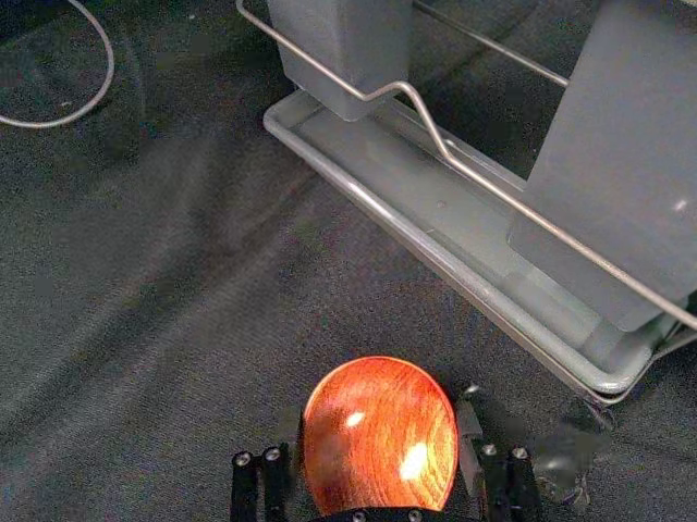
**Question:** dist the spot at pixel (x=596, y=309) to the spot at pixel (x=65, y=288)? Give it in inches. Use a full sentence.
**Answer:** The segment joining the spot at pixel (x=596, y=309) and the spot at pixel (x=65, y=288) has a length of 10.2 inches.

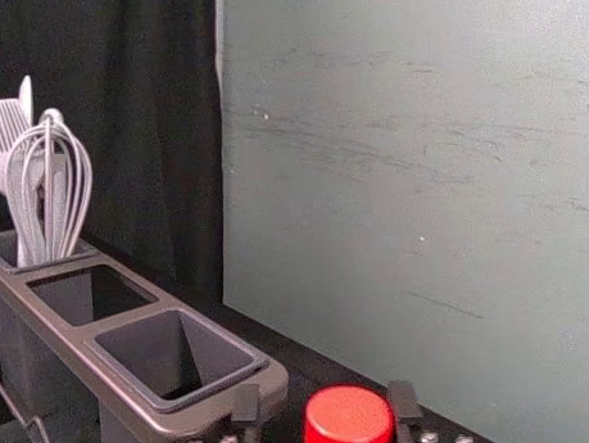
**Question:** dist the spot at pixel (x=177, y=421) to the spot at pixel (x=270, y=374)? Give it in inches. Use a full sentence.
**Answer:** The segment joining the spot at pixel (x=177, y=421) and the spot at pixel (x=270, y=374) has a length of 1.8 inches.

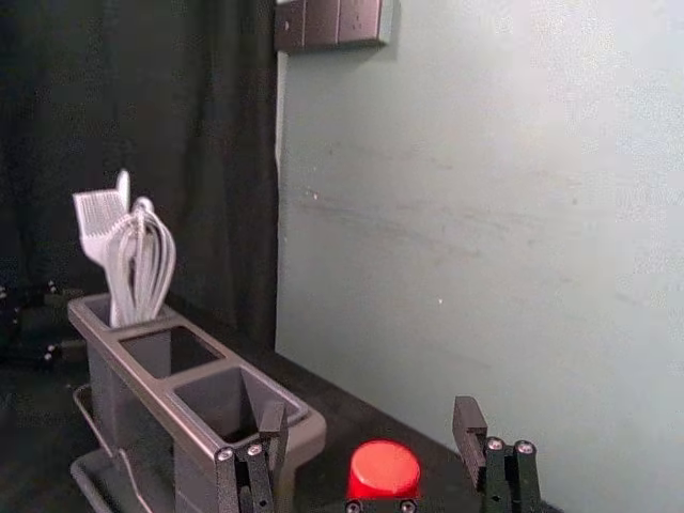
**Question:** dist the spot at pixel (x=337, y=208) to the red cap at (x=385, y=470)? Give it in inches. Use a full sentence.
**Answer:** The segment joining the spot at pixel (x=337, y=208) and the red cap at (x=385, y=470) has a length of 28.6 inches.

